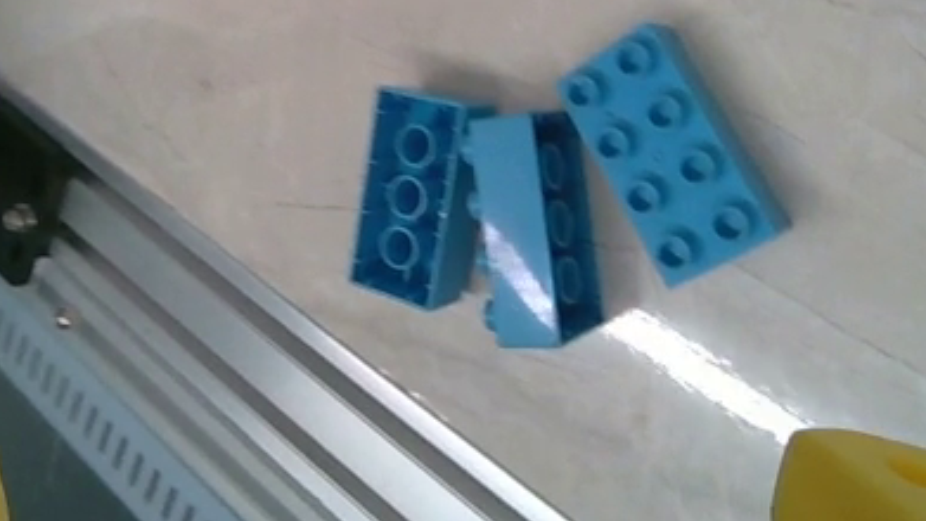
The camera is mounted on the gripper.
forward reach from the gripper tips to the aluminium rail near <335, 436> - 0.181 m
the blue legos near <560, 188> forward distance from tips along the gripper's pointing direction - 0.158 m
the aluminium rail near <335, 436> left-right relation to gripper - left
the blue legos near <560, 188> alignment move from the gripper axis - 0.050 m right, 0.056 m down
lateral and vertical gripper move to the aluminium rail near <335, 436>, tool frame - 0.015 m left, 0.172 m down
